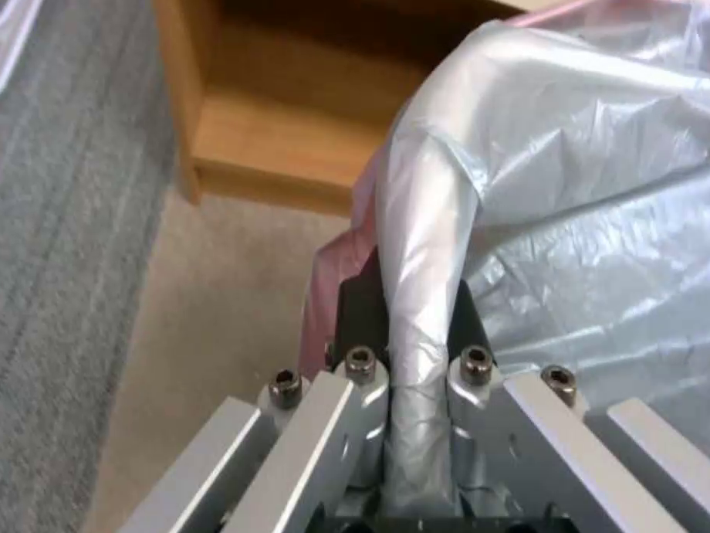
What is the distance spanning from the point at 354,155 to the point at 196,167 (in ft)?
0.632

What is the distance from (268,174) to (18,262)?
27.8 cm

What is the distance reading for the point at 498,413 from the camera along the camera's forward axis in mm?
84

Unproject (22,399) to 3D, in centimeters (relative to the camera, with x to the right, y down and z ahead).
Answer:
(-32.6, 9.8, 37.1)

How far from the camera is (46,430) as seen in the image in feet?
1.203

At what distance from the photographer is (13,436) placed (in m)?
0.359

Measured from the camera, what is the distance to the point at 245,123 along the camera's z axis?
0.464 m

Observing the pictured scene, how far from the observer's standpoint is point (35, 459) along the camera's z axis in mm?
357

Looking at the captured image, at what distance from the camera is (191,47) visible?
38.7cm

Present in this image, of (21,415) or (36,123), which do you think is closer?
(21,415)

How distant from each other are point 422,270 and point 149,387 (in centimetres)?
39.1

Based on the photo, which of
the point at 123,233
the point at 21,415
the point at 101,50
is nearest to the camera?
the point at 21,415

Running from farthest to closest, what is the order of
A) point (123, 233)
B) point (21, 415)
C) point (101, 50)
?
point (101, 50), point (123, 233), point (21, 415)

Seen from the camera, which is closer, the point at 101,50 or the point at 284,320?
the point at 284,320

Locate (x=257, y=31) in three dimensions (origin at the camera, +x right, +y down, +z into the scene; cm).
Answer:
(-13.9, -25.0, 53.1)

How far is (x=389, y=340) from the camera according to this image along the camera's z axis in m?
0.107

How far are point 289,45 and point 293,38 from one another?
0.045ft

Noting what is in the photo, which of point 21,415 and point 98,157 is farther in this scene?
point 98,157

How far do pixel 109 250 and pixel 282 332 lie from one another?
0.213 meters

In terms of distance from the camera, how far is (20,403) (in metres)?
0.369

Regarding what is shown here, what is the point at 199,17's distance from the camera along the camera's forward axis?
15.99 inches

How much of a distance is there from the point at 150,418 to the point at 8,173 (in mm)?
286

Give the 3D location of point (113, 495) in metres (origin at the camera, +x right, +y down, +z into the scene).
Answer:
(-0.231, 0.164, 0.360)
